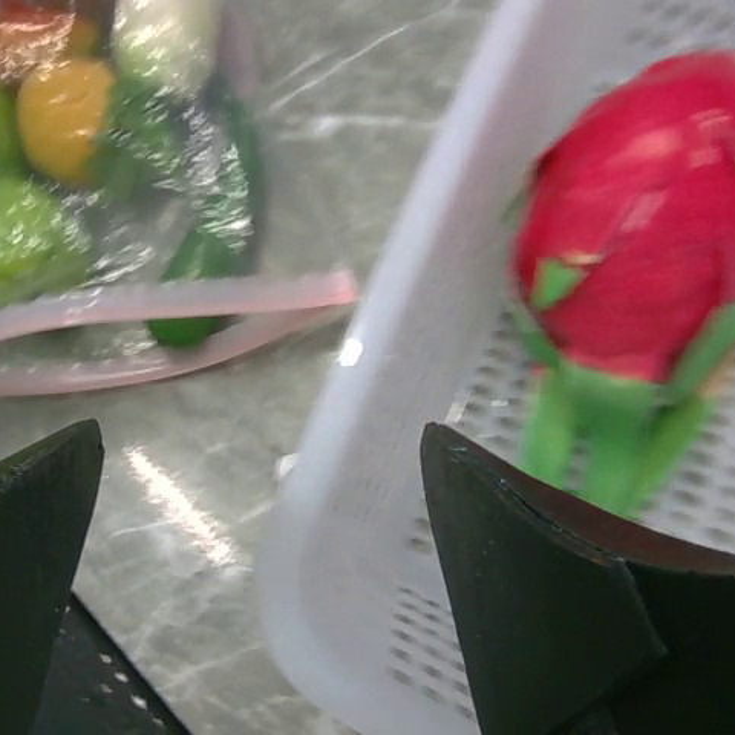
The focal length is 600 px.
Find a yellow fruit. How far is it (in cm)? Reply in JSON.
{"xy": [62, 103], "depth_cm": 28.7}
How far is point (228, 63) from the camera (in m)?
0.344
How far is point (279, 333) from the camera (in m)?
0.304
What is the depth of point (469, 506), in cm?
11.4
